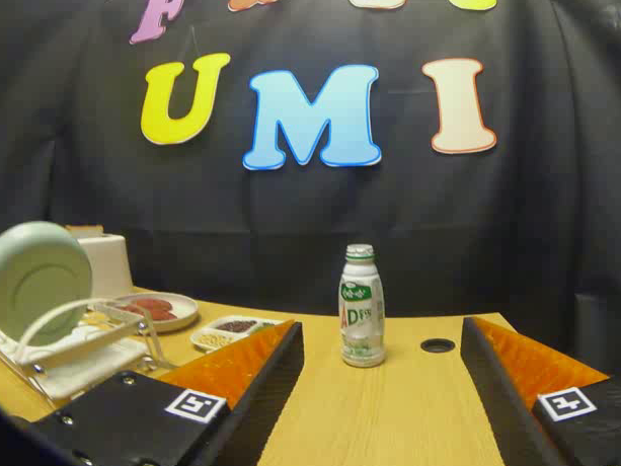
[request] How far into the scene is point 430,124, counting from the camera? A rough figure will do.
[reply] About 69 cm.
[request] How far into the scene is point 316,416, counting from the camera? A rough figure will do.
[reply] About 31 cm.
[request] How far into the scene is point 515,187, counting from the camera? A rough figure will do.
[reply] About 65 cm.
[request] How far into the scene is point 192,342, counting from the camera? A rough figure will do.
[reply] About 48 cm.
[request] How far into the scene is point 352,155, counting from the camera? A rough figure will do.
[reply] About 73 cm.
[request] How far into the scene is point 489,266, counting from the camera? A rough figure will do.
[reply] About 68 cm.
